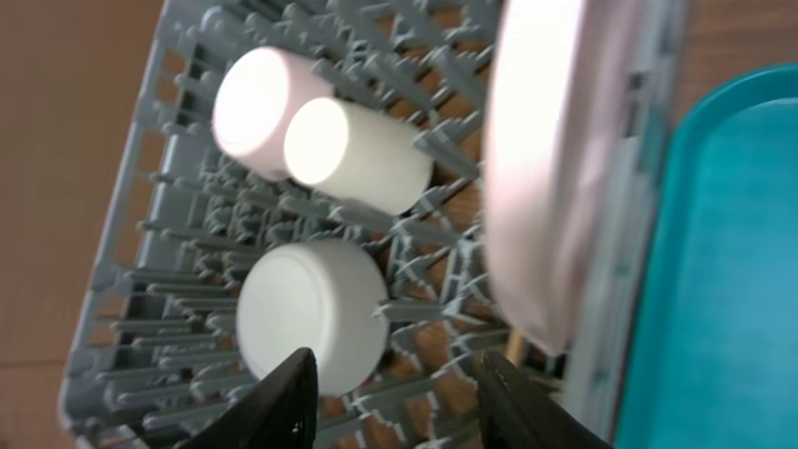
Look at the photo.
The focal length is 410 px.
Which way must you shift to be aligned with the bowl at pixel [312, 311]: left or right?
Left, as far as I can tell.

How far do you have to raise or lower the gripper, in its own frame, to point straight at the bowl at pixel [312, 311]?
Go 8.6 cm down.

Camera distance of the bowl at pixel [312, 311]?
25.7 cm.

